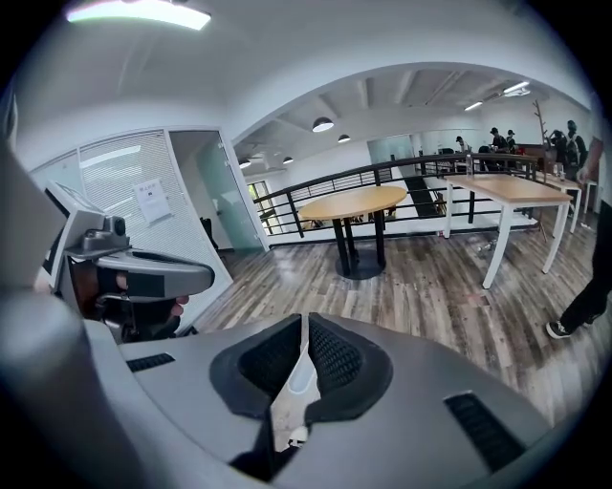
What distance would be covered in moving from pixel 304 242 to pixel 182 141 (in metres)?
2.52

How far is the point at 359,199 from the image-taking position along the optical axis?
3.710ft

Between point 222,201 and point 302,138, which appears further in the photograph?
point 302,138

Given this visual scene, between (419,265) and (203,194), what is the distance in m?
3.80

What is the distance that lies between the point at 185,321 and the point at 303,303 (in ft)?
4.85

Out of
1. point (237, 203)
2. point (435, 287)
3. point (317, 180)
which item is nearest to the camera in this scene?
point (435, 287)

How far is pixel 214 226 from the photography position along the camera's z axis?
9.953ft

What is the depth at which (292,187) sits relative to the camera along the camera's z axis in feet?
7.05

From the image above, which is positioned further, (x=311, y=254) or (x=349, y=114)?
(x=349, y=114)

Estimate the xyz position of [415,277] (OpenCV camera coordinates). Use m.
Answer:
(1.009, 0.316, 1.093)

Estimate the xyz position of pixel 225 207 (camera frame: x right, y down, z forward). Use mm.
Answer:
(-1521, -677, 2593)

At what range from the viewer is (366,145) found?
5.32 metres

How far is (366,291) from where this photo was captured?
1179 mm

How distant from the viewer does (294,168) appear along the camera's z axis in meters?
7.06

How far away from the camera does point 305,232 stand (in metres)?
2.63

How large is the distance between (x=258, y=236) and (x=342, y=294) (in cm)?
188.5

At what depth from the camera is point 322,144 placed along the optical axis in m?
5.87

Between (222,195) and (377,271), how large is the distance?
2802mm

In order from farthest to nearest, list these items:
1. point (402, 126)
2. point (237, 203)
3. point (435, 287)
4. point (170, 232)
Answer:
point (402, 126)
point (237, 203)
point (170, 232)
point (435, 287)

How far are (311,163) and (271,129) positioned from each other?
272.5 cm

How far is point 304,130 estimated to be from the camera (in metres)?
5.13

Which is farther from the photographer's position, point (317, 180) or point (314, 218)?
point (317, 180)

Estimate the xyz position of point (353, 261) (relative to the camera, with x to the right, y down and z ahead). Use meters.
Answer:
(0.574, 0.217, 1.600)
